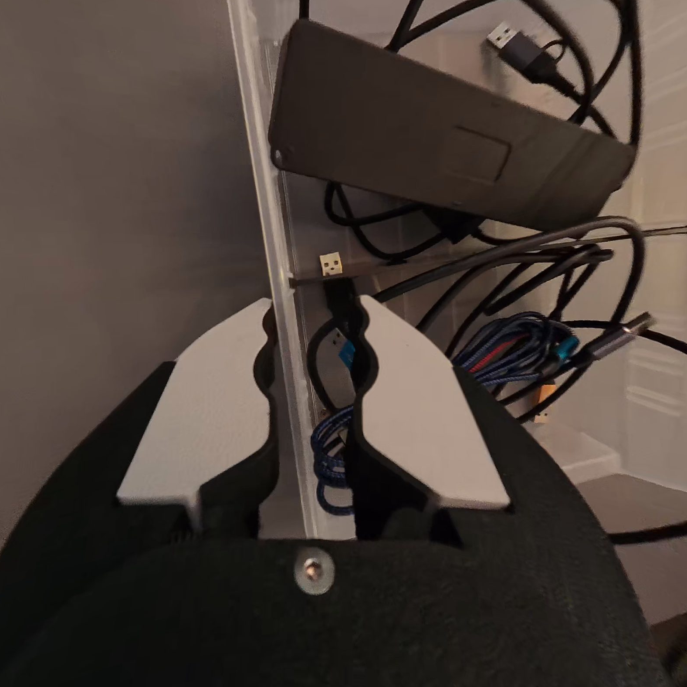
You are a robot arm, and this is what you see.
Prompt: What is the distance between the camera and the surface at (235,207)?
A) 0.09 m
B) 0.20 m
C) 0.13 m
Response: B

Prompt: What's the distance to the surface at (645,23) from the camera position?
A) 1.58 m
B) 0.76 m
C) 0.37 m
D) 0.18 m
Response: D

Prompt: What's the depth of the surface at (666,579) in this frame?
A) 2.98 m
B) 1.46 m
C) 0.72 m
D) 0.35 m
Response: D

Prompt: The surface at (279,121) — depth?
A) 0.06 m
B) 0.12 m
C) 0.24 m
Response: B

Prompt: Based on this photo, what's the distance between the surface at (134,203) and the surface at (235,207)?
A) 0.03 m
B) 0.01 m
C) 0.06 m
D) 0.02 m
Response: C

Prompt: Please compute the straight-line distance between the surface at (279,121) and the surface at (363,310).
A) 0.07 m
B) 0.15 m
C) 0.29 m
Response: A

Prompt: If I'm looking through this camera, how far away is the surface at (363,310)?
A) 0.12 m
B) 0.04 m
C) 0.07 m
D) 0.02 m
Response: A

